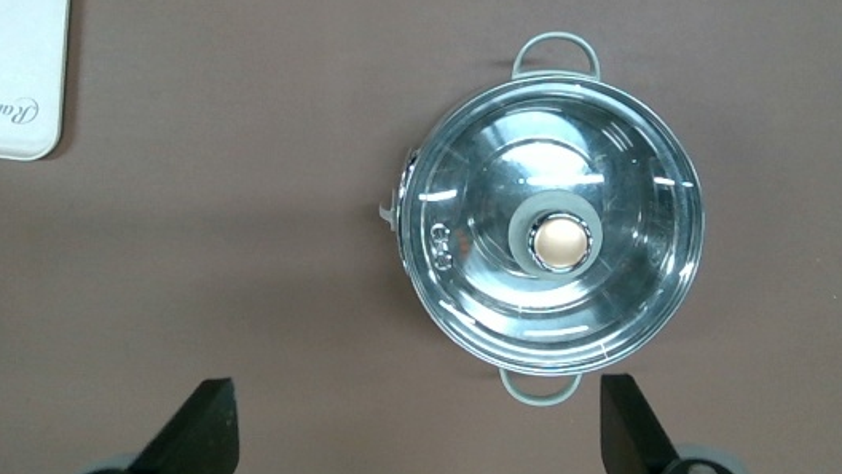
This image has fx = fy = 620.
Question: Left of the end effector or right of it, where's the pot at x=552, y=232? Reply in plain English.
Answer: Measured against the claw, the pot lies right.

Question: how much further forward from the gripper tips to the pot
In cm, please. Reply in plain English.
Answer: The forward distance from the fingertips along the tool axis to the pot is 28.2cm.

